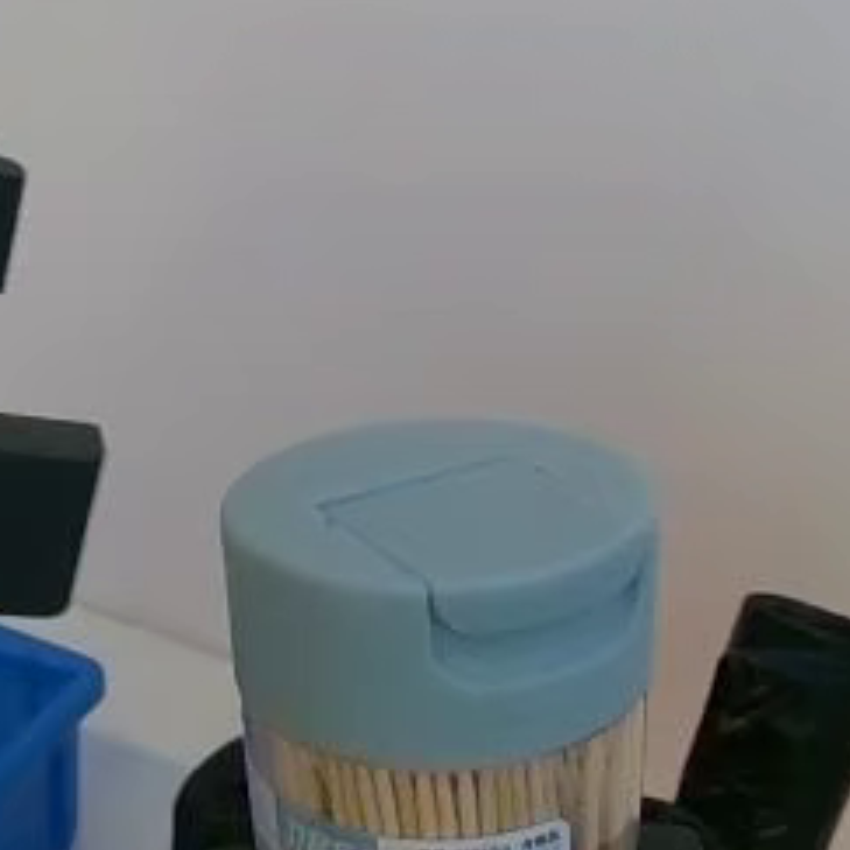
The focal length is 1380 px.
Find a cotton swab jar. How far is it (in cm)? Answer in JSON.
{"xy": [442, 582], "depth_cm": 12.7}
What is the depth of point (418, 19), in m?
0.461
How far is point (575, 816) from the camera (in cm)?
14.1
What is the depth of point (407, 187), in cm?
48.8
